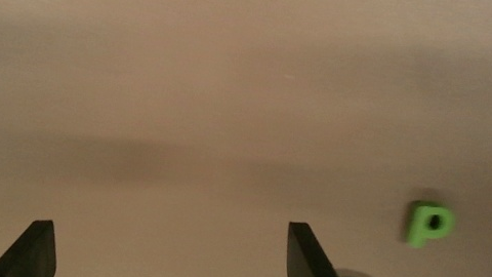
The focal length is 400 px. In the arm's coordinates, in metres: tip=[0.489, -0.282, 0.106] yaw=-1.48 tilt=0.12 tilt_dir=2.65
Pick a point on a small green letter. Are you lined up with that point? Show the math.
Small green letter: pixel (431, 221)
Spot straight below the gripper: (191, 154)
Error right in the image ≈ 0.166 m
Error up in the image ≈ -0.049 m
Image right, in the arm's axes = (cos(yaw), sin(yaw)) = (cos(-1.48), sin(-1.48)) = (0.091, -0.996)
Image up, in the arm's axes = (-sin(yaw), cos(yaw)) = (0.996, 0.091)
Move = error right × image right + error up × image up = 0.166 × (0.091, -0.996) + (-0.049) × (0.996, 0.091) = (-0.034, -0.170) m
Target = tip + move = (0.489, -0.282) + (-0.034, -0.170) = (0.455, -0.452) m
Distance to move = √((-0.034)² + (-0.170)²) = 0.173 m
Lined up (within 0.02 m)? 0.173 ≥ 0.02, so no
